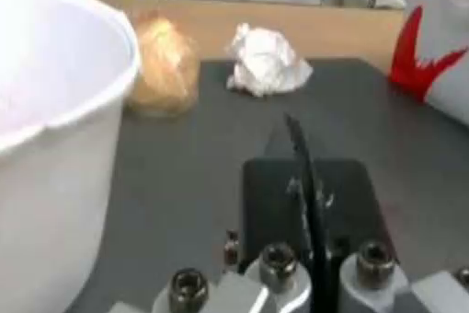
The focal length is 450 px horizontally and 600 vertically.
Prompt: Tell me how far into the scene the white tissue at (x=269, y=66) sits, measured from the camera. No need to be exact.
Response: It's about 47 cm away.

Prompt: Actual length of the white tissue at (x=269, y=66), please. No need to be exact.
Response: I'd guess 9 cm.

